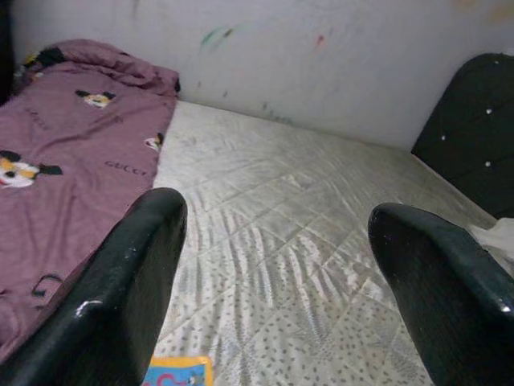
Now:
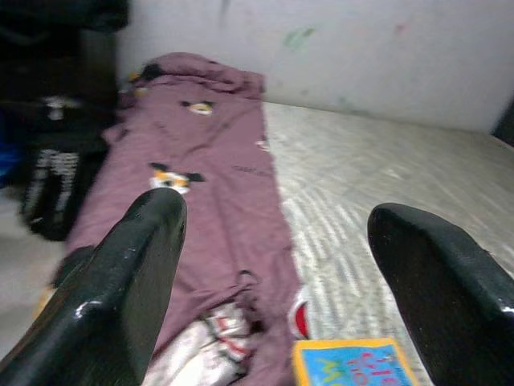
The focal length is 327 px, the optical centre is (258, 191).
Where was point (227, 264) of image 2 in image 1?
[33, 268]
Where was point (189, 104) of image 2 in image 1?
[86, 94]
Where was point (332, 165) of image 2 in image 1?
[228, 168]
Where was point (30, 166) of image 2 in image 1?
out of view
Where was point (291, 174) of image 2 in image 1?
[177, 174]
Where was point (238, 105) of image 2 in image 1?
[144, 101]
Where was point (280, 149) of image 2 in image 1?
[179, 148]
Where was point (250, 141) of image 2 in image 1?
[141, 137]
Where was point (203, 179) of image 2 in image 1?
[60, 172]
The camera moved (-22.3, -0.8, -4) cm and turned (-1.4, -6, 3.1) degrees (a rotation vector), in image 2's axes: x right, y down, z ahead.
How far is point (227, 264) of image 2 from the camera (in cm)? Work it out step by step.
In image 1: (33, 268)
Lens distortion: small
Without the rotation = (33, 268) rotated by (1.4, 6, -3.1) degrees = (85, 265)
Disparity in x = 85 - 227 = -142 px
Pixels from centre = 85 - 258 = -173 px
Depth = (focal length × move right - pixels from centre × move ahead) / disparity = (327 × (-22.3) - (-173) × (-4)) / (-142) = (-7292.1 - 692) / (-142) = -7984.1 / (-142) = 56.2 cm
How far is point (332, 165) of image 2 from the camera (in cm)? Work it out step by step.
In image 1: (228, 168)
Lens distortion: small
Without the rotation = (228, 168) rotated by (1.4, 6, -3.1) degrees = (261, 161)
Disparity in x = 261 - 332 = -71 px
Pixels from centre = 261 - 258 = 3 px
Depth = (focal length × move right - pixels from centre × move ahead) / disparity = (327 × (-22.3) - 3 × (-4)) / (-71) = (-7292.1 - (-12)) / (-71) = -7280.1 / (-71) = 102.5 cm
